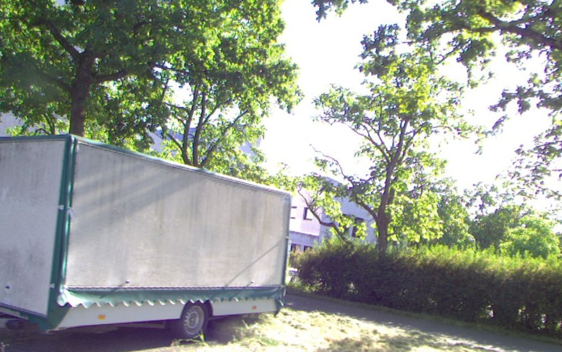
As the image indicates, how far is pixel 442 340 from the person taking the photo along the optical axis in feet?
33.6

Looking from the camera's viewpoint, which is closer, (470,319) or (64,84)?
(64,84)

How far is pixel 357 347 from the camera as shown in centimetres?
827

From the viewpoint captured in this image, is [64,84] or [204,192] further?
[64,84]

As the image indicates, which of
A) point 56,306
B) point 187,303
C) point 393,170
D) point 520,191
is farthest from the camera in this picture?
point 393,170

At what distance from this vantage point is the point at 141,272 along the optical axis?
6394mm

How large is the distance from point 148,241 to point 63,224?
1.19 metres

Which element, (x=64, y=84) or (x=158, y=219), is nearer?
(x=158, y=219)

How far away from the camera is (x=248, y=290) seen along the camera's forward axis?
26.6 feet

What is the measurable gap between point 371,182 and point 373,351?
370 inches

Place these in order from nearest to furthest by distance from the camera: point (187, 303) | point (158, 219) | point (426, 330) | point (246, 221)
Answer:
point (158, 219)
point (187, 303)
point (246, 221)
point (426, 330)

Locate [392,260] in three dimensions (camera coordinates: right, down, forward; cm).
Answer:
(342, 248, 1661)

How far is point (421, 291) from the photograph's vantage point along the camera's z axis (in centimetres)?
1597

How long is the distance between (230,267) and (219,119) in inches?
594

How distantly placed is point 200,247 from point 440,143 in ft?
45.4

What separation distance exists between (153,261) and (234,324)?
88.9 inches

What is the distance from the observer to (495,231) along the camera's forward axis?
61685 millimetres

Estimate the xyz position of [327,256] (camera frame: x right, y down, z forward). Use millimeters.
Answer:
(1518, 2541, 17683)

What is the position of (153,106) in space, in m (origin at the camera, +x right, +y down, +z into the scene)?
(-4.16, -2.13, 18.13)

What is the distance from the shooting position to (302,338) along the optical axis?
27.1 ft

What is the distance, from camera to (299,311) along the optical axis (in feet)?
40.3

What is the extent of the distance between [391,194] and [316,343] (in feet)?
37.7

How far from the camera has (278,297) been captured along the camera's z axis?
8.78m
